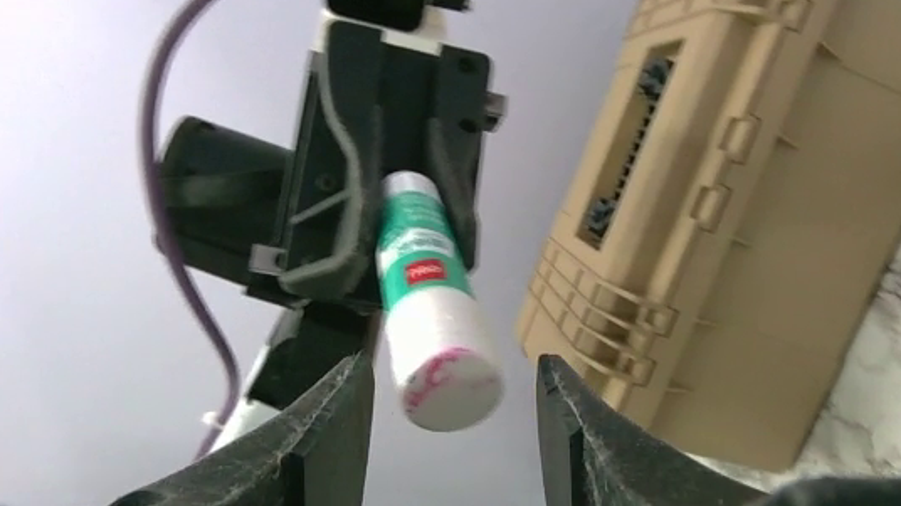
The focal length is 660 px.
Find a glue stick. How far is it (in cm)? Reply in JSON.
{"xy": [446, 365], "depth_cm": 11.5}
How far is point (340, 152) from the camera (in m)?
0.239
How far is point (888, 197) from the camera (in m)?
0.490
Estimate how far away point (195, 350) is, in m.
0.755
